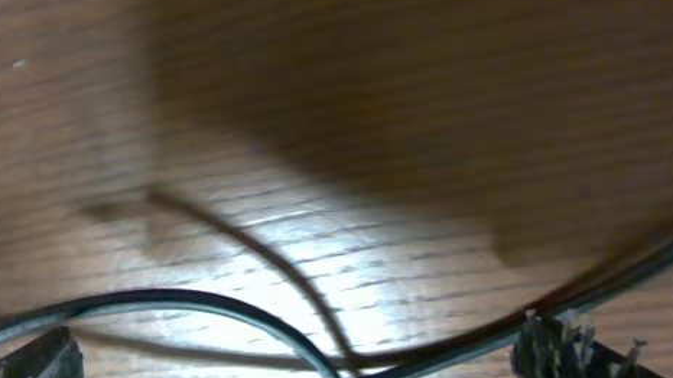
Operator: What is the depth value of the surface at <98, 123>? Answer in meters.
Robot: Close to 0.110 m.
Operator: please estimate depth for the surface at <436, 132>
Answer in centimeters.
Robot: 11.2 cm from the camera.
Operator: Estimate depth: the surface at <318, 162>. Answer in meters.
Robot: Somewhere near 0.113 m.
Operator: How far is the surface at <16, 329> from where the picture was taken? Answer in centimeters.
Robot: Approximately 12.3 cm.
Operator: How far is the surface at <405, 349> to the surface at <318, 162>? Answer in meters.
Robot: About 0.056 m apart.
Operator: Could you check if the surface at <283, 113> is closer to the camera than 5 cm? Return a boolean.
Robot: False
